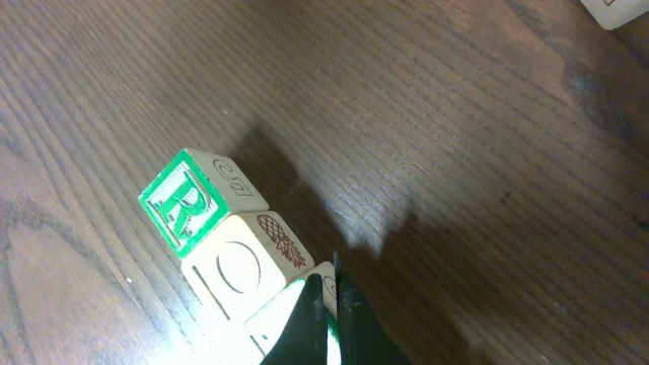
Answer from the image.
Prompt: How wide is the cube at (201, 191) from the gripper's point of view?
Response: 3.8 cm

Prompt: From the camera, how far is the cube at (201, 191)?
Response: 11.3 cm

